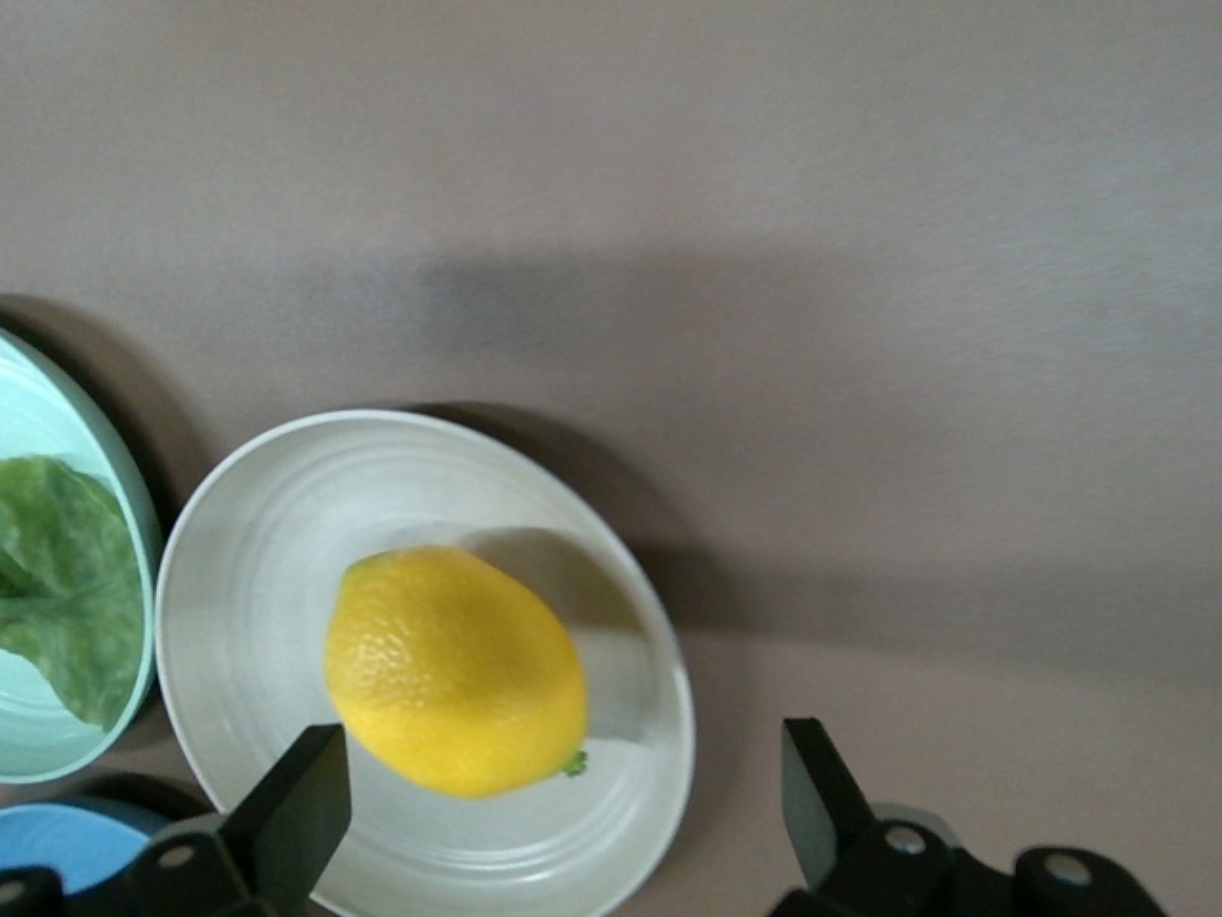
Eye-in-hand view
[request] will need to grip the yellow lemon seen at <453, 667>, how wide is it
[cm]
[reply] ~6.7 cm
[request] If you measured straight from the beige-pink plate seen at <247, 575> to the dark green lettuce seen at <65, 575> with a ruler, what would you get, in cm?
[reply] ~10.4 cm
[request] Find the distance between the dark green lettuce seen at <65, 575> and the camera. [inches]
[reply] ~12.0 in
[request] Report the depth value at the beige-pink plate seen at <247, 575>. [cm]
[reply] ~26.5 cm
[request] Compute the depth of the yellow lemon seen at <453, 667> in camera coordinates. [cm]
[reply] ~19.4 cm
